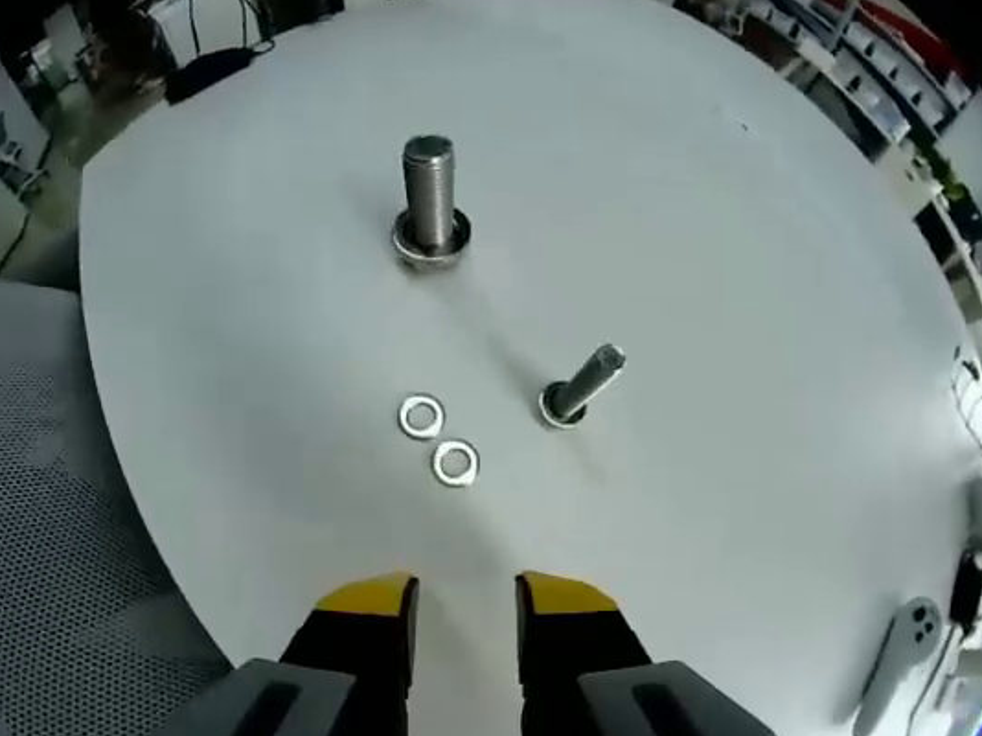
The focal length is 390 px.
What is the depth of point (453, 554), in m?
0.15
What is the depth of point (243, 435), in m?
0.16
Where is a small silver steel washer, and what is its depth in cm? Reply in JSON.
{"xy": [423, 433], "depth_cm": 15.9}
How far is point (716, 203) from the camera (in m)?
0.21
